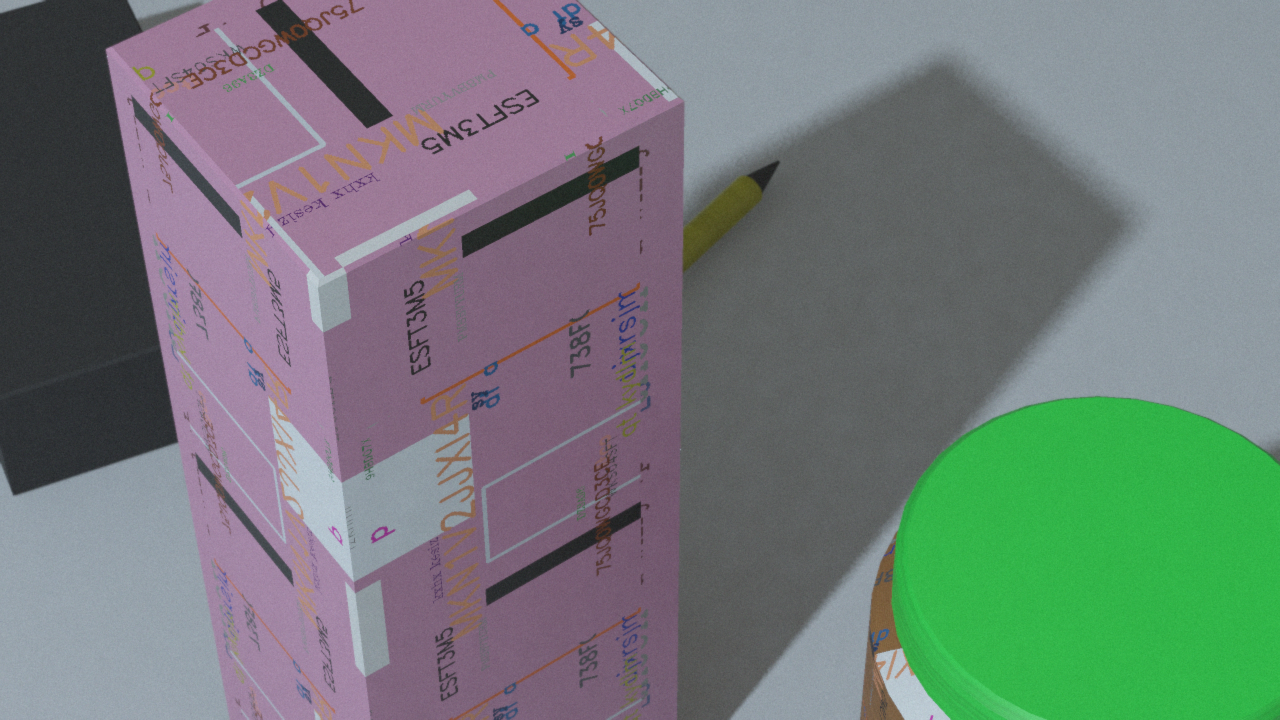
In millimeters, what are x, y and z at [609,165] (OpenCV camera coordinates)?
(-5, -33, 515)

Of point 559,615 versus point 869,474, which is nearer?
point 559,615

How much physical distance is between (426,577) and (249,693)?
10.8 cm

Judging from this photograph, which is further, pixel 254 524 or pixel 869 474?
pixel 869 474

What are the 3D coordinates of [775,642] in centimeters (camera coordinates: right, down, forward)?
(3.2, 6.6, 70.3)

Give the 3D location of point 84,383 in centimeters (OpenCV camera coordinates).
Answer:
(-13.2, 0.6, 71.4)

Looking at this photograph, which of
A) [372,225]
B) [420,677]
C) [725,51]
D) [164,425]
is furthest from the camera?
[725,51]

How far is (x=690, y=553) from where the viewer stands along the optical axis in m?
0.720

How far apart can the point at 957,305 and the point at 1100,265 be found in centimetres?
4.1

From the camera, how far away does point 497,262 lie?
513 millimetres

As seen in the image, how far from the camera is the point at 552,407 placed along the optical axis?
55.1cm

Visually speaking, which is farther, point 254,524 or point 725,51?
point 725,51

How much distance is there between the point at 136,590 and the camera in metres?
0.713

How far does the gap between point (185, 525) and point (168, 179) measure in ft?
0.691

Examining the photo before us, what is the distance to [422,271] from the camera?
0.502 meters

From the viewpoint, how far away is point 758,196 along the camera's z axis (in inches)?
31.16

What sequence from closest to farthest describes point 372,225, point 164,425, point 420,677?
point 372,225 < point 420,677 < point 164,425

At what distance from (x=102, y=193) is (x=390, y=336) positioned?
26.1 cm

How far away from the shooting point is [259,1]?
0.533 metres

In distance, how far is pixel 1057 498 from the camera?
537 mm

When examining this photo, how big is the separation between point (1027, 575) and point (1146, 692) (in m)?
0.031

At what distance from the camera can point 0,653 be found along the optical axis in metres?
0.701

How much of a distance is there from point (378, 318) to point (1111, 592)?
0.136 m
